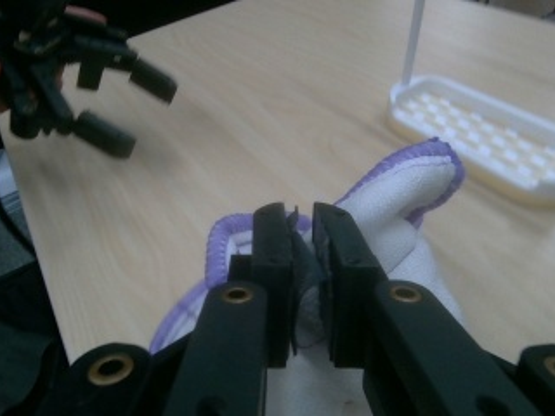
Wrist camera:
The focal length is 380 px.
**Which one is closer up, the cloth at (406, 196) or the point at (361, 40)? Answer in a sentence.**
Of the point at (361, 40) and the cloth at (406, 196), the one nearer the lens is the cloth at (406, 196).

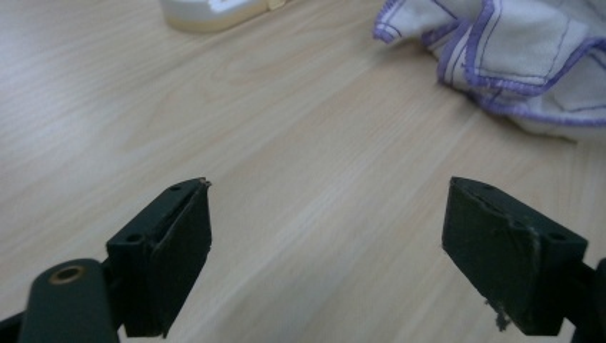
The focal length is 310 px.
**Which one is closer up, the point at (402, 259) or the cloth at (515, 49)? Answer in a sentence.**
Of the cloth at (515, 49) and the point at (402, 259), the one nearer the lens is the point at (402, 259).

